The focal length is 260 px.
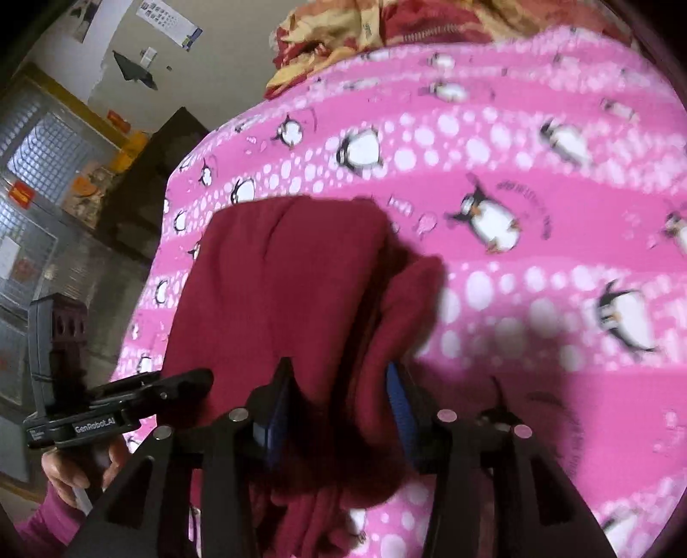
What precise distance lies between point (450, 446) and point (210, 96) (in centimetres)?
185.4

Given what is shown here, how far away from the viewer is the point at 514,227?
140 millimetres

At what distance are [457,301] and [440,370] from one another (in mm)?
43

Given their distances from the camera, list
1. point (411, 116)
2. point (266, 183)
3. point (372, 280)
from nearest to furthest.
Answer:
point (372, 280), point (411, 116), point (266, 183)

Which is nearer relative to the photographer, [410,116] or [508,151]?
[508,151]

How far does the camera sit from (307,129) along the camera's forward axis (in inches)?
10.12

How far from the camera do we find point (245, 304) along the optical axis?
0.533 ft

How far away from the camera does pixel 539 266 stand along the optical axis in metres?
0.123

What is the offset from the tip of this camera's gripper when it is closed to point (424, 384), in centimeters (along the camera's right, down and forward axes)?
(4.9, 1.6, 1.6)

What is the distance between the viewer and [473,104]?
0.158 m

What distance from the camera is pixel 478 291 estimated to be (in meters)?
0.145

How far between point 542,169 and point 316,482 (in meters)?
0.243

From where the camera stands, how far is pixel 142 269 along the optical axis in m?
1.911

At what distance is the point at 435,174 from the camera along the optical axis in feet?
0.572

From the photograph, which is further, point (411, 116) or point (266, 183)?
point (266, 183)

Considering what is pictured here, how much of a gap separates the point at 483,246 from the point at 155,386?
0.236m

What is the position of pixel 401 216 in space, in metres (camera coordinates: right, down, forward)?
(0.047, -0.059, 0.187)

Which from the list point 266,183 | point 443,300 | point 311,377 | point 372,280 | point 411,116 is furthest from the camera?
point 266,183

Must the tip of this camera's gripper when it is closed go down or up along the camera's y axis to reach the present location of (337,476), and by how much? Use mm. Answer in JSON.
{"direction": "down", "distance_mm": 58}

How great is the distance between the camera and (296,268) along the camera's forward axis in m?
0.139

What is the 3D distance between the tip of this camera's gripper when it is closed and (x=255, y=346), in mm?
55

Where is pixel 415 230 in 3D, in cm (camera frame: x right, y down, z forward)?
(5.5, -4.7, 17.9)

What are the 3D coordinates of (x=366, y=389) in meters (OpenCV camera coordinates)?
(0.012, 0.042, 0.114)

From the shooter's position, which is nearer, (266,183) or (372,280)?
(372,280)

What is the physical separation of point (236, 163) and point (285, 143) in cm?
9.3

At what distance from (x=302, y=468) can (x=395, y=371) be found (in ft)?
0.214

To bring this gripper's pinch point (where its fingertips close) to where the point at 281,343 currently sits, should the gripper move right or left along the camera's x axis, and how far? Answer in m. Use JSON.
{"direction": "left", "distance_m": 0.031}
